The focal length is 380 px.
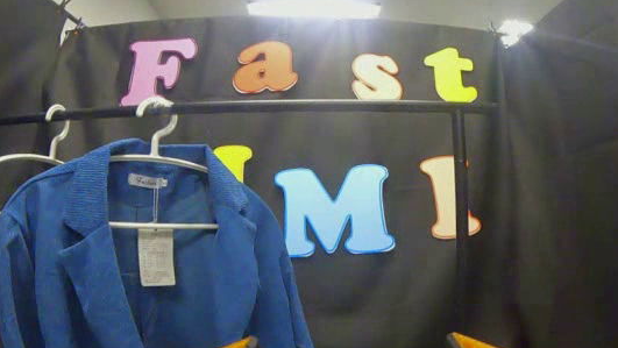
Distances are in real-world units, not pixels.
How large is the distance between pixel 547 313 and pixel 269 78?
3.689 ft

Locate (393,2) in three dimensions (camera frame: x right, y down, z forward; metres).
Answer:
(0.651, -1.578, 2.672)

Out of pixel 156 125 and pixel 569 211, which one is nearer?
pixel 569 211

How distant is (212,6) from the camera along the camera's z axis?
2810 millimetres

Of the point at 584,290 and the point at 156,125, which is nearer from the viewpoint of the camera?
the point at 584,290

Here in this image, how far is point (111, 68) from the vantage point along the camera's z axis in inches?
44.08

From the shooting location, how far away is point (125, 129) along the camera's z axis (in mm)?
1090

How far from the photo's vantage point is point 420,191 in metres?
1.009

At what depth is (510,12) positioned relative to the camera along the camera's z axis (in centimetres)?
253.5

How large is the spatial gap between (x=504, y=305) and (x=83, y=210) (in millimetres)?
1061

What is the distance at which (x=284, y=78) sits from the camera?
1.144 meters

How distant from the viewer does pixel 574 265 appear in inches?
27.78

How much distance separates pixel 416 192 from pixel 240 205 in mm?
684

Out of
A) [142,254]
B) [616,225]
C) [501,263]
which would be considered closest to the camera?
[142,254]

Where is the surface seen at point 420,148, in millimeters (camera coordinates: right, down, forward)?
(325, -85, 1052)

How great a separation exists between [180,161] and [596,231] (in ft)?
2.811

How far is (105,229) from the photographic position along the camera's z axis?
329 mm

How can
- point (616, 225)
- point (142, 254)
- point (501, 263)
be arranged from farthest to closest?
point (501, 263) > point (616, 225) > point (142, 254)

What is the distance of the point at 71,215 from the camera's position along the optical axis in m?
0.324

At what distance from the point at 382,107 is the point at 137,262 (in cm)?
36.4

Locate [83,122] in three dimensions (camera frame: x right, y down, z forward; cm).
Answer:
(-75.0, -18.6, 105.5)

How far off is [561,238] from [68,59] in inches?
66.98

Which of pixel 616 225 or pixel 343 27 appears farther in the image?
pixel 343 27
